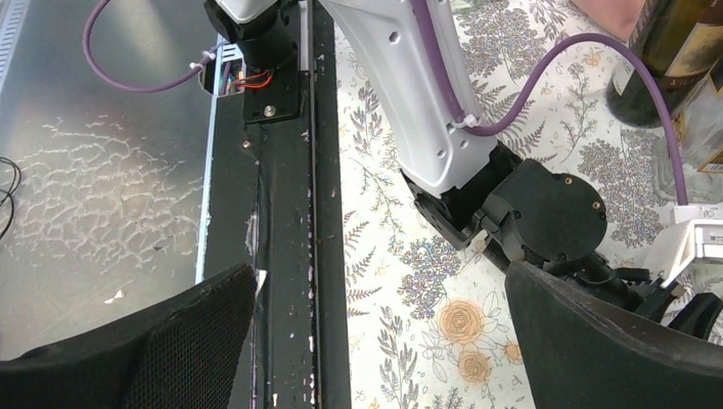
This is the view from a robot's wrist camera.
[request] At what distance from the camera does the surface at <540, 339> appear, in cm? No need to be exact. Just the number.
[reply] 12
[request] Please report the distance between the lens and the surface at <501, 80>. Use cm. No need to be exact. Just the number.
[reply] 51
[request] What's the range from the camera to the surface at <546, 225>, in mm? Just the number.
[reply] 266
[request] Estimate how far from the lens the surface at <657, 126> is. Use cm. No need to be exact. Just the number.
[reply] 44
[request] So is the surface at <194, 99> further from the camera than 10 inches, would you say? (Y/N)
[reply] Y
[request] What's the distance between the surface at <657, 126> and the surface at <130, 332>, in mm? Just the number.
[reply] 510
